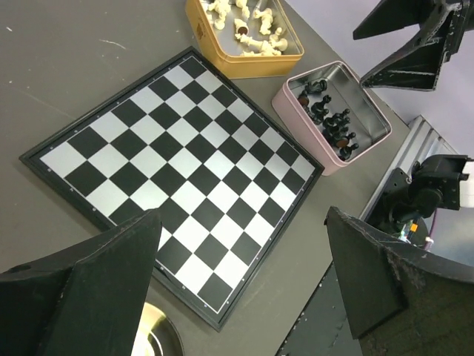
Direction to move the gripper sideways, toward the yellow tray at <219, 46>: left.
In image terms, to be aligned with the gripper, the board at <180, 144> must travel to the right.
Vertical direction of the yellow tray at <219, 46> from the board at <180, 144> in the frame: up
